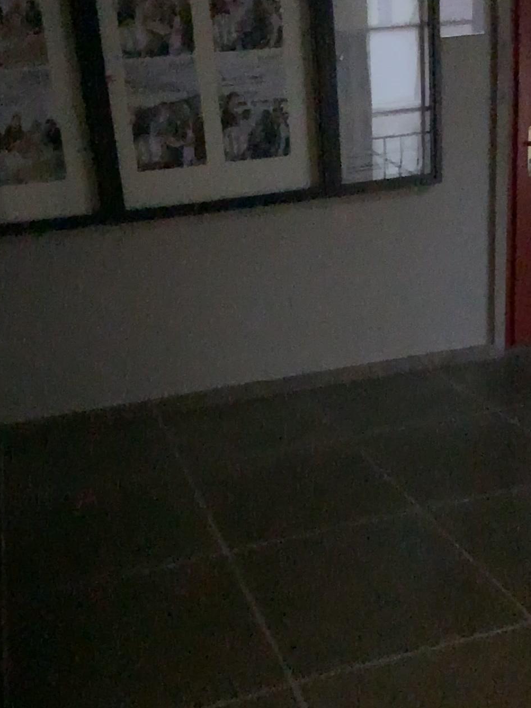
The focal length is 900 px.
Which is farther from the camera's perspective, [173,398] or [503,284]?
[503,284]

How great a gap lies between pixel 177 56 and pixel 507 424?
201cm

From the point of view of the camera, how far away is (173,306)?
157 inches

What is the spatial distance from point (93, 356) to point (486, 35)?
2.26m

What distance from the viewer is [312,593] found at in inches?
100

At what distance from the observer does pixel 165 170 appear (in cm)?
381

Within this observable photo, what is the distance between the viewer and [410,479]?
127 inches

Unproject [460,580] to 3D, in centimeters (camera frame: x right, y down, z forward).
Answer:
(56, 65, 255)

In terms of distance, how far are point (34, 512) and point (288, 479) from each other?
0.92 metres

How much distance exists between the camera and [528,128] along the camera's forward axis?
4.22 m

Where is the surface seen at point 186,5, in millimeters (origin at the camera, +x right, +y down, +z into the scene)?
(-317, -1397, 3672)

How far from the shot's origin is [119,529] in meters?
3.03

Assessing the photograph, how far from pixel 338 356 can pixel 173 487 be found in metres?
1.27

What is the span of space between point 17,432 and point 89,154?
4.03 feet

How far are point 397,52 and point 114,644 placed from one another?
2779 mm

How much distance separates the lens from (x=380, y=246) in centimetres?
418

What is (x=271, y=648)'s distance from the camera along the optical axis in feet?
7.58

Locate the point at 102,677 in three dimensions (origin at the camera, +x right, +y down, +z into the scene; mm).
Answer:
(-416, 823, 2257)

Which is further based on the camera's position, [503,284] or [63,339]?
[503,284]

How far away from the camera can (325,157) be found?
4.01m
